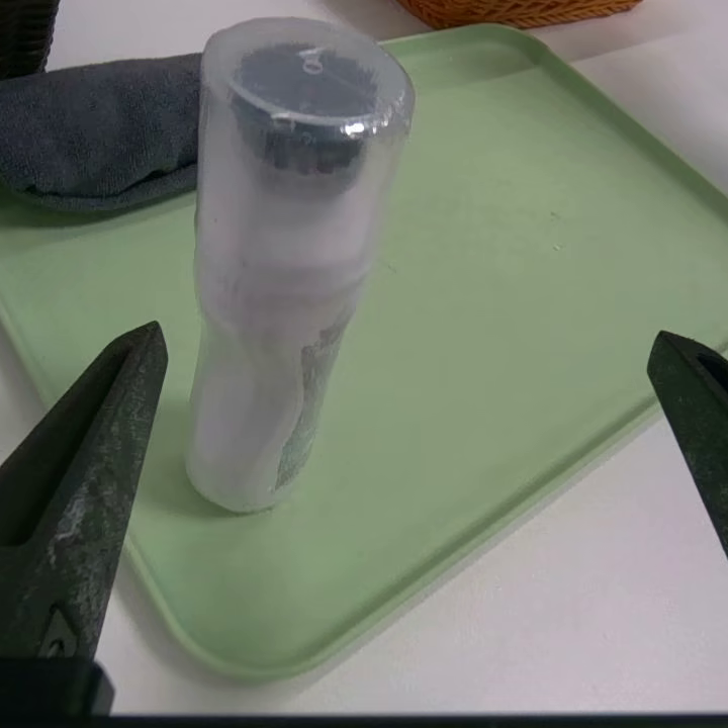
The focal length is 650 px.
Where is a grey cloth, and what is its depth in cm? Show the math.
Location: (84, 129)
Opposite edges: (78, 66), (99, 210)
Apparent size = √((99 - 78)² + (210 - 66)²) = 146 px
Actual size ≈ 5.6 cm
Depth = focal length · actual size / apparent size = 650 · 5.6 / 146 = 24.9 cm
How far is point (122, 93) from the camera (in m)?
0.261
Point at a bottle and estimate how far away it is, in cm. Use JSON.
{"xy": [308, 92], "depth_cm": 11.1}
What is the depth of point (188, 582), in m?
0.205
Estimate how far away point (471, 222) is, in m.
0.337
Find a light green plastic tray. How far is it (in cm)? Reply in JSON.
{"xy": [569, 246], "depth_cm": 34.4}
